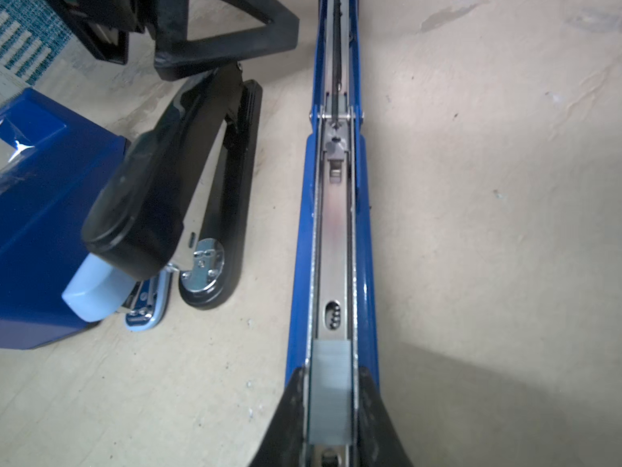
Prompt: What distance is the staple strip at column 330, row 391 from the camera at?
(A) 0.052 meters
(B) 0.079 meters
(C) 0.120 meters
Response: B

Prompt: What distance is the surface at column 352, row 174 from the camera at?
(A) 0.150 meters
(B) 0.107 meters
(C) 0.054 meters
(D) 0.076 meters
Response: B

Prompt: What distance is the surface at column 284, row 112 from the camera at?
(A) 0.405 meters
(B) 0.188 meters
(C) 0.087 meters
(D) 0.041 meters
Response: B

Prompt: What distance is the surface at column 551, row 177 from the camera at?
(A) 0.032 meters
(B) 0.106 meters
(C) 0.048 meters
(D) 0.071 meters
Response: B

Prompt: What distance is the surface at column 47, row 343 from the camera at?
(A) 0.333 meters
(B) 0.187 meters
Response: B

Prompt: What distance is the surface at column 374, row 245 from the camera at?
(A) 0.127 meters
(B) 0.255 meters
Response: A

